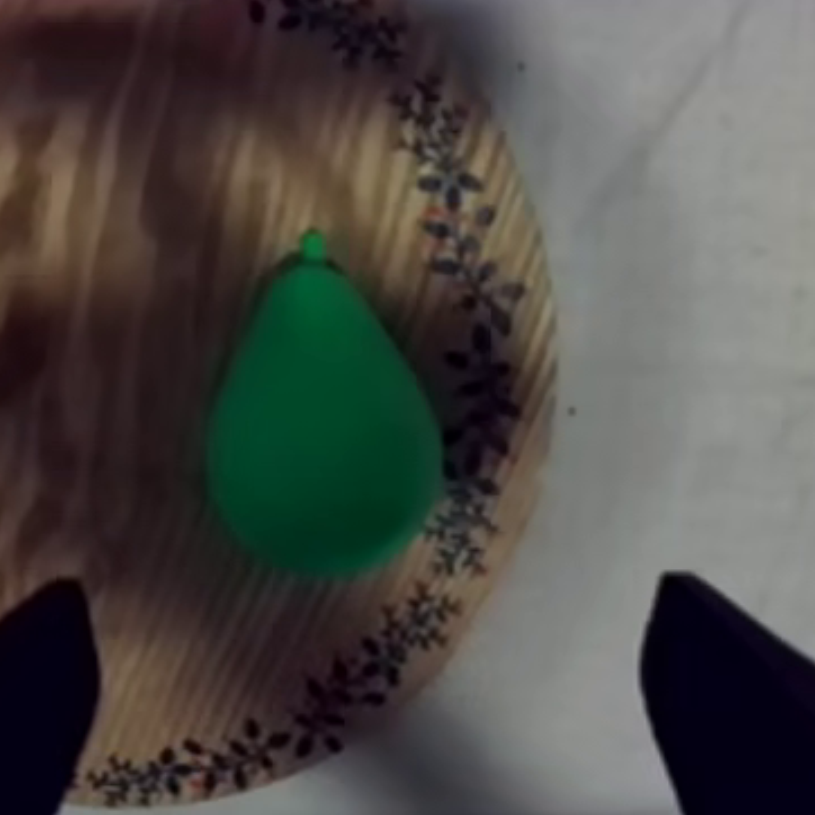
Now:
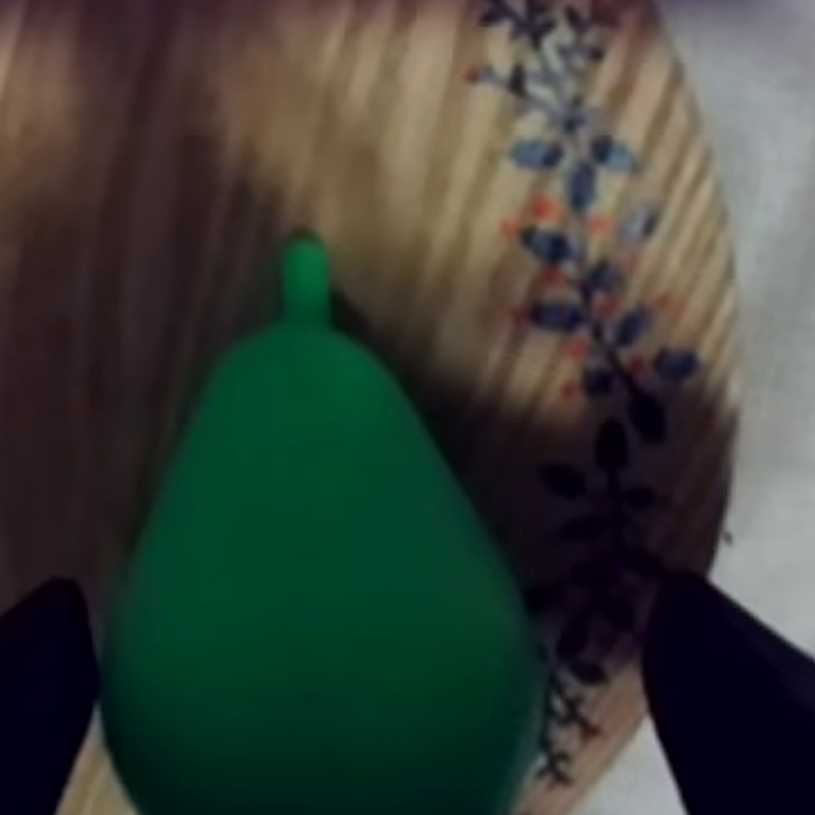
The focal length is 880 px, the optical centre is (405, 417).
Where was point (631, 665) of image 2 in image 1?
[512, 478]
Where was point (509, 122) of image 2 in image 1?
[415, 168]
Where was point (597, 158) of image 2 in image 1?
[461, 184]
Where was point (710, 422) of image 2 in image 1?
[537, 322]
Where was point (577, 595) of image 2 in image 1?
[472, 433]
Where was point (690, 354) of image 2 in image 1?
[520, 285]
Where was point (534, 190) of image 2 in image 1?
[430, 201]
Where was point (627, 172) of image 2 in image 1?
[476, 190]
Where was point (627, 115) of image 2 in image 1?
[475, 161]
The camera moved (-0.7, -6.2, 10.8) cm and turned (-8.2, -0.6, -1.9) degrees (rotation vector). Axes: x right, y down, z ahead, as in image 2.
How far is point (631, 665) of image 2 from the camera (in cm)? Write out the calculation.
In image 1: (512, 478)
Lens distortion: too large to triangulate
Estimated depth ≈ 14.9 cm
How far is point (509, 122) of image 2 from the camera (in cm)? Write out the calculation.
In image 1: (415, 168)
Lens distortion: too large to triangulate
Estimated depth ≈ 11.8 cm
